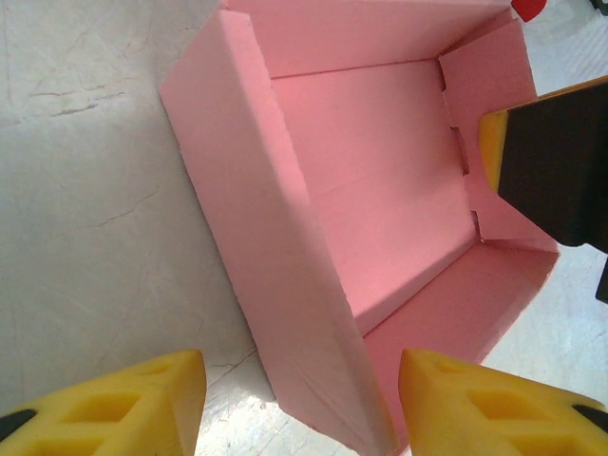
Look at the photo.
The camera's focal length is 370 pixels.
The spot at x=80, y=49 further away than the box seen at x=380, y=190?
Nope
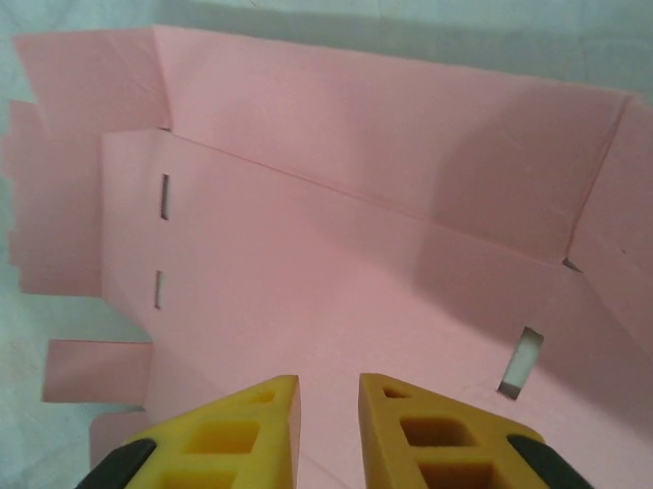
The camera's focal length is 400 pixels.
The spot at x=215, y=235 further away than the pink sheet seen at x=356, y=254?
Yep
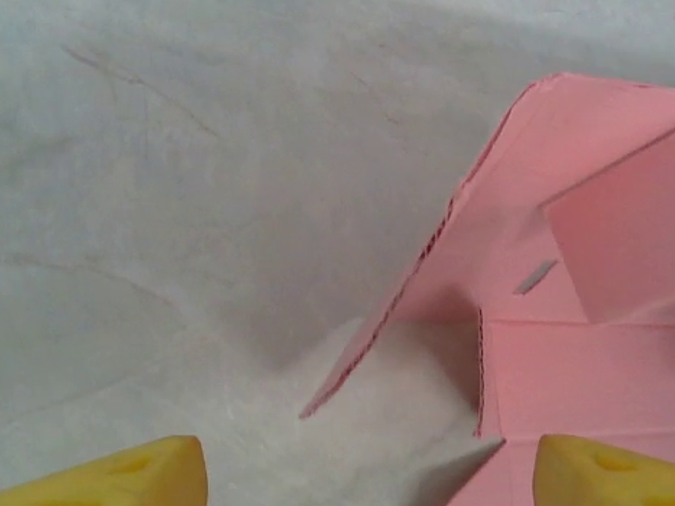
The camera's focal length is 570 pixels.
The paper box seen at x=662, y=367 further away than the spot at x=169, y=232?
Yep
